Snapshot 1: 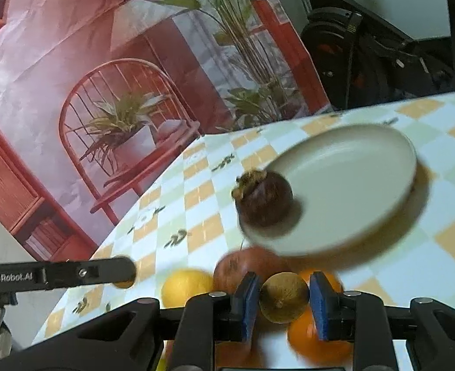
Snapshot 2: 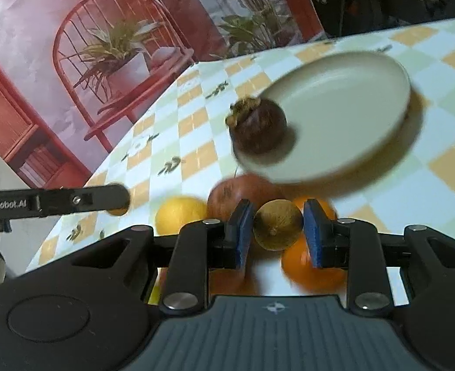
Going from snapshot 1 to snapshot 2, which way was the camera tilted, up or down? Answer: Down.
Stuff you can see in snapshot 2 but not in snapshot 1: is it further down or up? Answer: Down.
